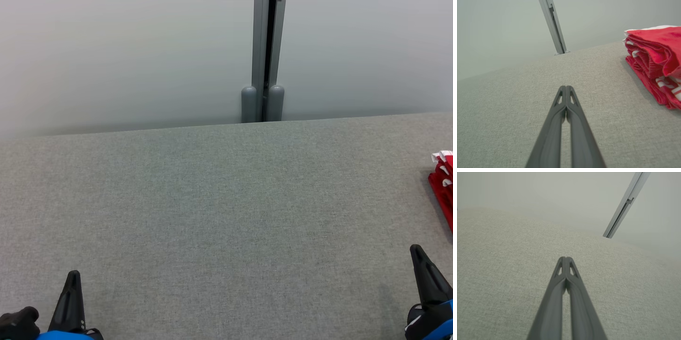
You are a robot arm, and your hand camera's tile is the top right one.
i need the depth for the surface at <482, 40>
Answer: about 68.9 cm
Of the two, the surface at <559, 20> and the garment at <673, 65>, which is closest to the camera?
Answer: the garment at <673, 65>
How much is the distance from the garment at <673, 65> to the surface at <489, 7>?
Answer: about 79.5 cm
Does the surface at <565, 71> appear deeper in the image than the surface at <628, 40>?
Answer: yes
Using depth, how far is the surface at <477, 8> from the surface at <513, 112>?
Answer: about 68.3 cm
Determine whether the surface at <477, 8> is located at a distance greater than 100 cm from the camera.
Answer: no
